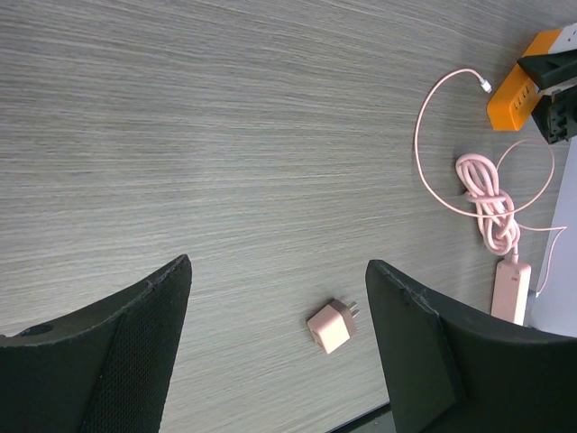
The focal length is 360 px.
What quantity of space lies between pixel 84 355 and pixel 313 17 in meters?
0.328

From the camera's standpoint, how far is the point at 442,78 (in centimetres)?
42.0

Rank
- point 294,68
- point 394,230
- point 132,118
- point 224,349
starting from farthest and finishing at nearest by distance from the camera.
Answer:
1. point 394,230
2. point 224,349
3. point 294,68
4. point 132,118

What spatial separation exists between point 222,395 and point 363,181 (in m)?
0.268

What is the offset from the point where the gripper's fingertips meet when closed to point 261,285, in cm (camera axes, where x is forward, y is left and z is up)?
(20.0, 2.4, -4.8)

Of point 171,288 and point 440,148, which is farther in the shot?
point 440,148

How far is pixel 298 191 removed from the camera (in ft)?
1.143

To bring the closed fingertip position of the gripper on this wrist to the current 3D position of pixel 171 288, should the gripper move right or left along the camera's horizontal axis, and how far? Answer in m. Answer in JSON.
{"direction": "left", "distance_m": 0.036}

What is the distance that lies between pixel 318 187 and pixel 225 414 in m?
0.252

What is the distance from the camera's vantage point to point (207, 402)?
0.347 m

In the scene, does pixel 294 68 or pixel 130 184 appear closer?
pixel 130 184

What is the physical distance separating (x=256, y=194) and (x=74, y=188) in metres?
0.144

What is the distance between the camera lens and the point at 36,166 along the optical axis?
23.2 cm

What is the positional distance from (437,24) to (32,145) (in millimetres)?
413

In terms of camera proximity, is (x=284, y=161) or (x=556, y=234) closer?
(x=284, y=161)

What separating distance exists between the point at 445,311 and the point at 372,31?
0.341 metres

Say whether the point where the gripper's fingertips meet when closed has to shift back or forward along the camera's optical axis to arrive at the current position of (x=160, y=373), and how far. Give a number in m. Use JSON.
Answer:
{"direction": "back", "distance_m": 0.040}

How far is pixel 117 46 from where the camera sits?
240 mm

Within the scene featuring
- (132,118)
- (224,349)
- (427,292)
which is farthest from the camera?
(224,349)

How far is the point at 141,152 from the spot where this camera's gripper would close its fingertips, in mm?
171

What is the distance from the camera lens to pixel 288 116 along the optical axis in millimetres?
323

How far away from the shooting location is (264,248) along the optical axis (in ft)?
1.121

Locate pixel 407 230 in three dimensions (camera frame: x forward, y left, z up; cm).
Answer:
(44.9, -14.9, -1.5)

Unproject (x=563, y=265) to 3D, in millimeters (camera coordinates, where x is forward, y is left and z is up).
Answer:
(707, -553, -95)

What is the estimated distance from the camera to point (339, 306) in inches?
15.51

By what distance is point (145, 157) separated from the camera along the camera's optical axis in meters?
0.266

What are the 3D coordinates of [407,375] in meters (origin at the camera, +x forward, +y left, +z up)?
(0.101, -0.034, -0.045)
